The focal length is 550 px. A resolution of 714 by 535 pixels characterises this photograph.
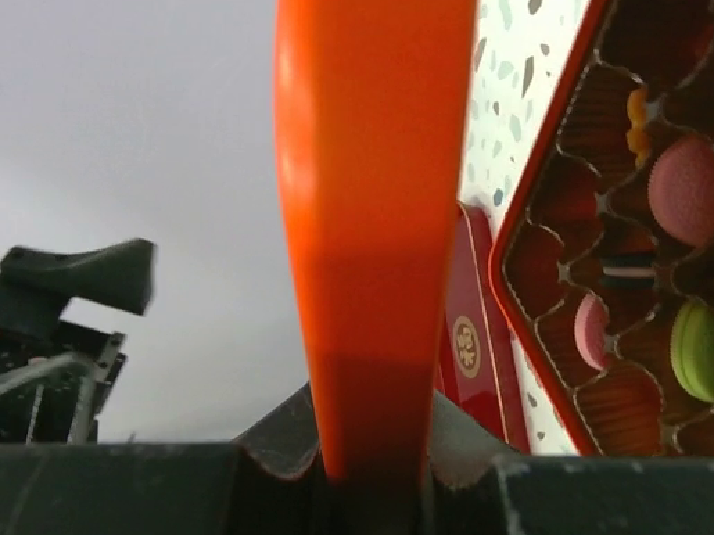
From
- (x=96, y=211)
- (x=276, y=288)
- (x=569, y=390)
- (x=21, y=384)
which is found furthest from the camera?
(x=276, y=288)

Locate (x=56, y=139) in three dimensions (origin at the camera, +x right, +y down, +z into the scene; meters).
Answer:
(-0.362, -0.154, 0.671)

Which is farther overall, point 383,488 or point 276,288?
point 276,288

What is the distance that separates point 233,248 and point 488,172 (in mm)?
471

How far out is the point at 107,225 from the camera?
739 millimetres

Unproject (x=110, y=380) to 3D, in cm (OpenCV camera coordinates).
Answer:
(-17.3, 7.9, 38.4)

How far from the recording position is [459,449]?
0.076 metres

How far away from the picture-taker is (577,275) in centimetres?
25.5

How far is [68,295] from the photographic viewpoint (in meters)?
0.399

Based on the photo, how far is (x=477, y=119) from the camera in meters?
0.434

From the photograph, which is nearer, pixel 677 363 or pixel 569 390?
pixel 677 363

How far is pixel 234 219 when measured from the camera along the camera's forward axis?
778 mm

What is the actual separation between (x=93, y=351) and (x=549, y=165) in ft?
1.098

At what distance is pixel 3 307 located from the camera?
0.376 m

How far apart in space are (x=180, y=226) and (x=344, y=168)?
2.494ft

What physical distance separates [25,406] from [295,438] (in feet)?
0.969

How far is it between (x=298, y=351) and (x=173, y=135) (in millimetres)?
405

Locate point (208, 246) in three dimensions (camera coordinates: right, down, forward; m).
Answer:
(-0.211, -0.030, 0.789)

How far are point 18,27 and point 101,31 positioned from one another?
82 millimetres

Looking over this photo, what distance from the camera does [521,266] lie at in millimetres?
307

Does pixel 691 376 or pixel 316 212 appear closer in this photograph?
pixel 316 212

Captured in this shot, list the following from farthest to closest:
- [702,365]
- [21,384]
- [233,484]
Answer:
[21,384] → [702,365] → [233,484]

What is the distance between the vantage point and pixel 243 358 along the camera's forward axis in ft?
2.975
